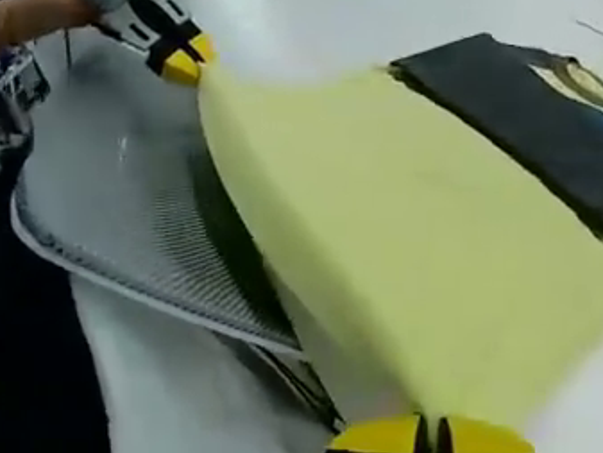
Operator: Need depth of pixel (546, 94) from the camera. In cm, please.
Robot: Pixel (546, 94) sits about 29.1cm away.
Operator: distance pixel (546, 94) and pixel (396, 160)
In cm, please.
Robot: Straight line: 18.3cm.
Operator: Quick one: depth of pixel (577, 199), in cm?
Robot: Maybe 21.2cm.
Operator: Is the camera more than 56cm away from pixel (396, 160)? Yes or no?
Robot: no
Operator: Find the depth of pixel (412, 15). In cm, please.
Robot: I'd say 51.8cm.
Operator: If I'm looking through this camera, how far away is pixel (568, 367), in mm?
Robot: The depth is 150mm.
